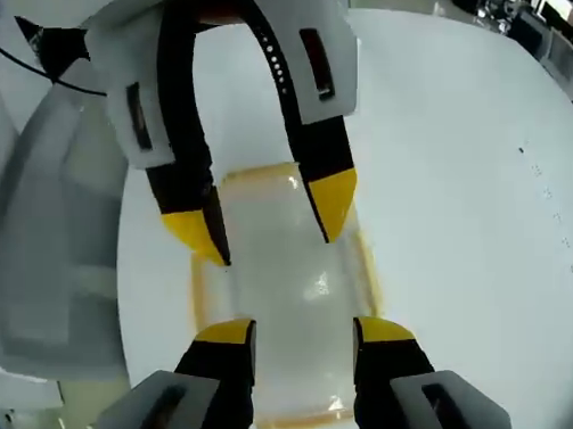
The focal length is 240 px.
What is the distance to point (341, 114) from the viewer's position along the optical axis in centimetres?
8.0

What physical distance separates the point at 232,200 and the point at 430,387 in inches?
9.07

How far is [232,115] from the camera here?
0.969 ft

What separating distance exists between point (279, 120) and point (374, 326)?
256mm

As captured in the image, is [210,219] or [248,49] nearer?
[210,219]

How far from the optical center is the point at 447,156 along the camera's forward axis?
0.785 feet

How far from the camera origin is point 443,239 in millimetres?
205

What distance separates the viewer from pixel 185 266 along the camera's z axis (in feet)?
0.739

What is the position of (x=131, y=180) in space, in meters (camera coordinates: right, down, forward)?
(-0.211, -0.044, 0.276)

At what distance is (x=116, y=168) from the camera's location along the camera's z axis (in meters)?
0.298

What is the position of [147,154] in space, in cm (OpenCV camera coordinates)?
(-5.6, -2.3, 8.3)

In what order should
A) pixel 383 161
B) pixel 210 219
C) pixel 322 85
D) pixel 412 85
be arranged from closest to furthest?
1. pixel 322 85
2. pixel 210 219
3. pixel 383 161
4. pixel 412 85

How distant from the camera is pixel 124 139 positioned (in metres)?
0.078

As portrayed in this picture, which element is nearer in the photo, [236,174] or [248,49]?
[236,174]

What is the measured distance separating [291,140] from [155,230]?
0.221 metres

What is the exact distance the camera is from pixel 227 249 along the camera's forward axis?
0.123 meters

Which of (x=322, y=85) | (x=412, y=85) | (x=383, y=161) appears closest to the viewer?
(x=322, y=85)

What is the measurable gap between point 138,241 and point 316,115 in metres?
0.253

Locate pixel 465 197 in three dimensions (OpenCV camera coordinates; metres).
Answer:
(0.201, -0.017, 0.218)

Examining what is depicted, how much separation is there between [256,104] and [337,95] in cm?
25.4

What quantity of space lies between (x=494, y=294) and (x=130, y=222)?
424 millimetres

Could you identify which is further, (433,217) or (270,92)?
(270,92)

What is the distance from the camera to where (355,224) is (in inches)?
8.75
